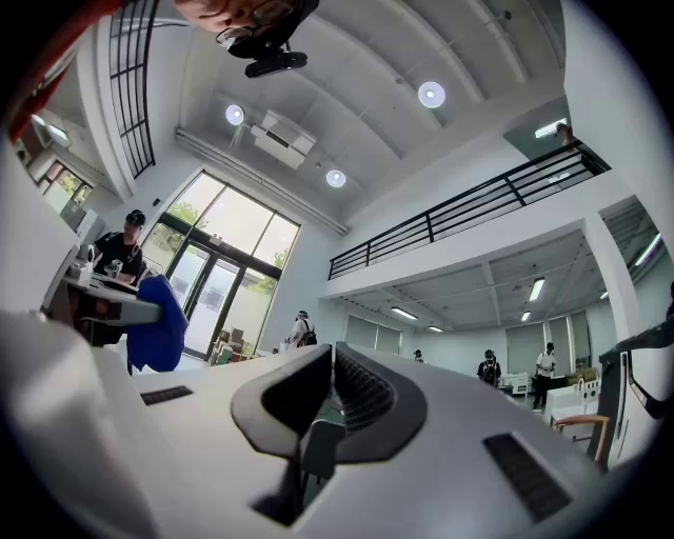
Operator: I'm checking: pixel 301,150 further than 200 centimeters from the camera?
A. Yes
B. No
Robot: A
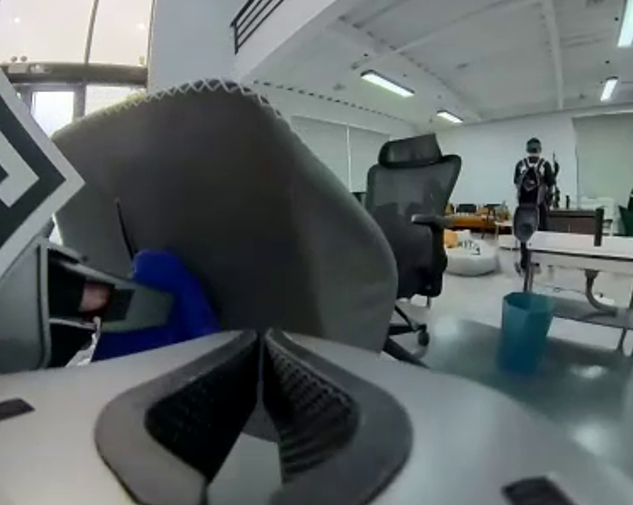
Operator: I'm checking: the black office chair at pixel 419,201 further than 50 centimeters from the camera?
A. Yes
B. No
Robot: A
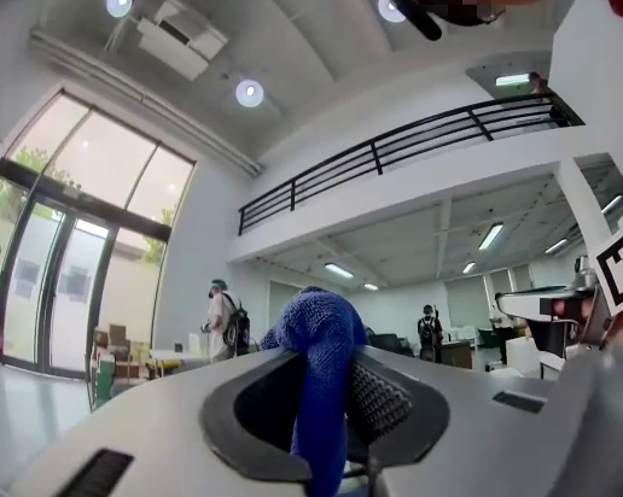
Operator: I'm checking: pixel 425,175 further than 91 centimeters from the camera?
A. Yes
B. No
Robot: A
